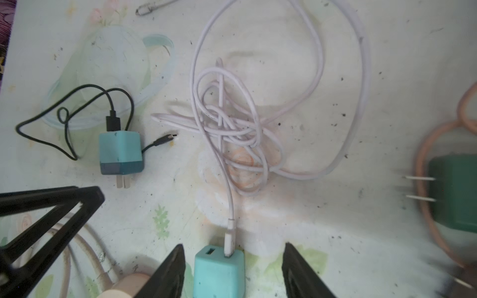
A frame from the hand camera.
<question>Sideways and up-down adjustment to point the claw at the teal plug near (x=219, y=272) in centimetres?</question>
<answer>1.3 centimeters left / 5.4 centimeters down</answer>
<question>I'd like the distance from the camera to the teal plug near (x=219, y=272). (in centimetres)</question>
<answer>Around 13.7 centimeters</answer>
